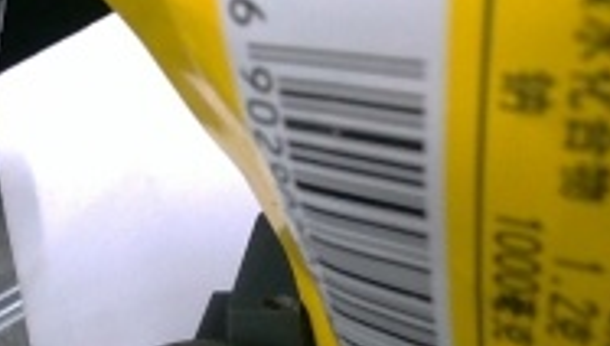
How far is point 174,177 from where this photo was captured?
299 millimetres

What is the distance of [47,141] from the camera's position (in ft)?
1.146

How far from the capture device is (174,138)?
0.316m

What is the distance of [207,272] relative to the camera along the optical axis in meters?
0.258

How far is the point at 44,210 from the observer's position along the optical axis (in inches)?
12.40

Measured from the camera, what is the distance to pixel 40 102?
376 millimetres

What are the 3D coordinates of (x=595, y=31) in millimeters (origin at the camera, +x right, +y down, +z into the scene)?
(16, -8, 38)

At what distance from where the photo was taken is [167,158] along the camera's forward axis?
0.310 meters

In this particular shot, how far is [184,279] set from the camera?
0.259 meters

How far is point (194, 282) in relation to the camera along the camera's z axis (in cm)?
25.7
